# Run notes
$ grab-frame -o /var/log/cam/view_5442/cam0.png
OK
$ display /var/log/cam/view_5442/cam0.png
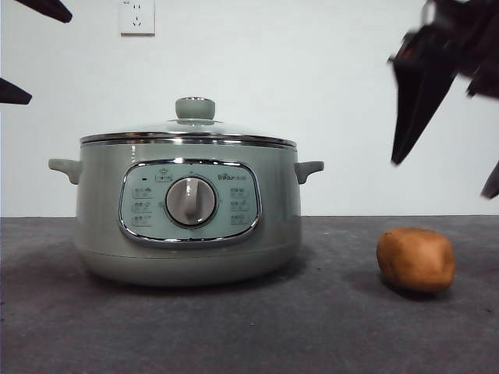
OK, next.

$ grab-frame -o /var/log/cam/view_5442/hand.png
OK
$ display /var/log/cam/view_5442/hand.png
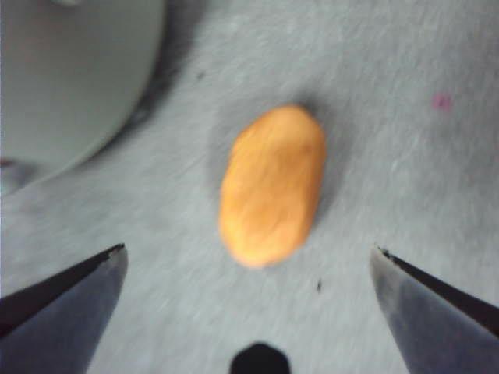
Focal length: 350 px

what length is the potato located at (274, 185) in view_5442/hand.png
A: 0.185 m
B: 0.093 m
B
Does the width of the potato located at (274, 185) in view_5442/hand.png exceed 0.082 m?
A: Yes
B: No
B
